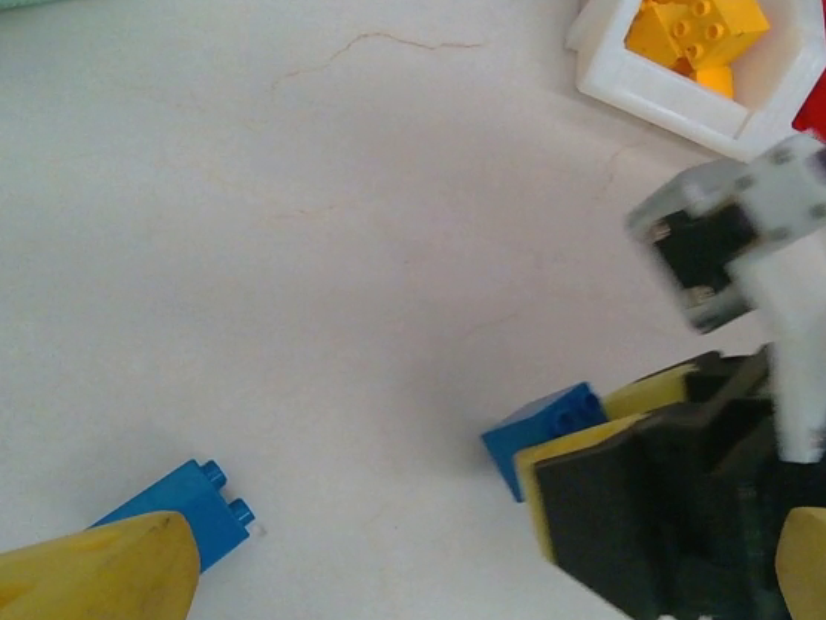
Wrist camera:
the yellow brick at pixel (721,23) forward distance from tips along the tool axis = 0.301 m
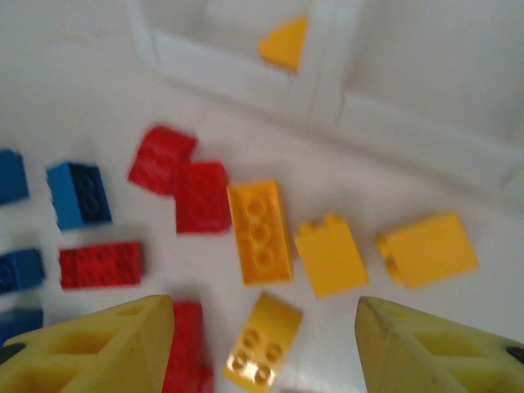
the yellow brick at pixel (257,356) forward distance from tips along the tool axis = 0.065 m
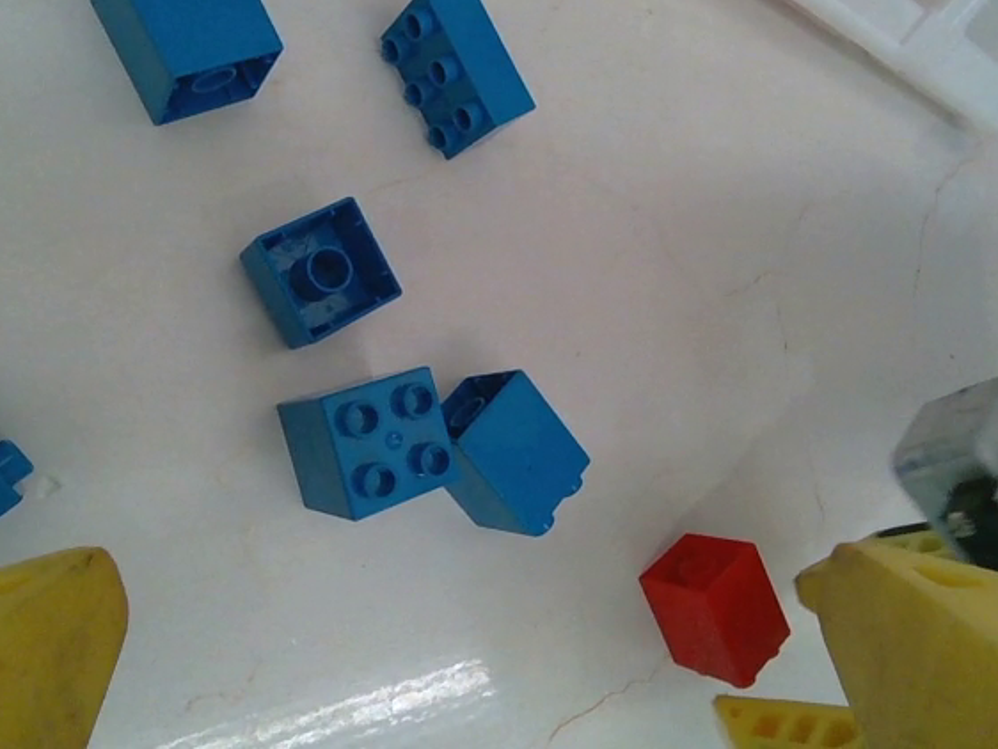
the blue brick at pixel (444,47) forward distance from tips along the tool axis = 0.161 m
